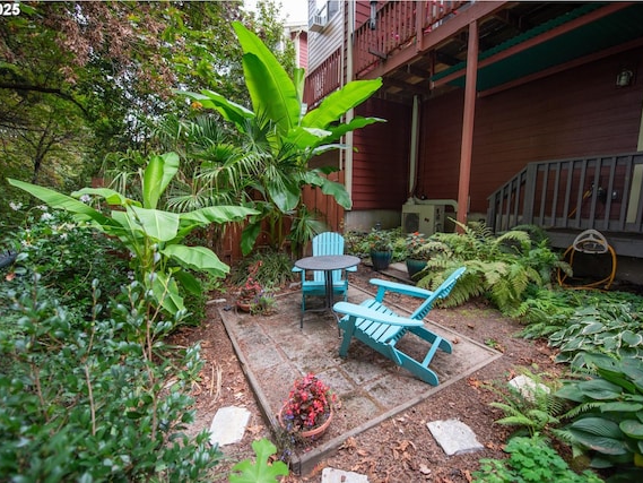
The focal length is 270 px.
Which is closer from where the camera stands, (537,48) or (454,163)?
(537,48)

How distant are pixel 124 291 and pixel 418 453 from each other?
1795mm

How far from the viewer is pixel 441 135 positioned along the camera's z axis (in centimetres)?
687

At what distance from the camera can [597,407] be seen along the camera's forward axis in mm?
1532

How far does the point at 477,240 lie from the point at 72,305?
472cm

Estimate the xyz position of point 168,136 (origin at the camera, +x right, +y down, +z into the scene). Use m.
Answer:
(-2.23, -1.55, 4.11)

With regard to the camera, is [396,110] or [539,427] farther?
[396,110]

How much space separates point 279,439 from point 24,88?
5.94 m

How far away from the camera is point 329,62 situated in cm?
733

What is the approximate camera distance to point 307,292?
11.4ft

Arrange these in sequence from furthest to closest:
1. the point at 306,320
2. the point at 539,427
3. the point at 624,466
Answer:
1. the point at 306,320
2. the point at 539,427
3. the point at 624,466

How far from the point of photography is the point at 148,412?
105 centimetres

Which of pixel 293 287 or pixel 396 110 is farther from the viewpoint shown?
pixel 396 110

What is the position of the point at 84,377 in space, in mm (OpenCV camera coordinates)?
(-903, 518, 1078)

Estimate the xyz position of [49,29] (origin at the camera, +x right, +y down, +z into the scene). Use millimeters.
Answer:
(-3082, -2401, 3217)

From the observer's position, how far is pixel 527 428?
165 cm

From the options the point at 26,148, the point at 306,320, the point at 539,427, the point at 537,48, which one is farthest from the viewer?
the point at 26,148

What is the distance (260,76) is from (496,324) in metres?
4.15

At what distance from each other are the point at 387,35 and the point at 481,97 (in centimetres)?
252

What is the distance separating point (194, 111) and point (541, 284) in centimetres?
604

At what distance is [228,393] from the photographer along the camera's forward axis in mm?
2230

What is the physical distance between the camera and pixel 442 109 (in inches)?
268

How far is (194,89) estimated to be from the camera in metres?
5.55
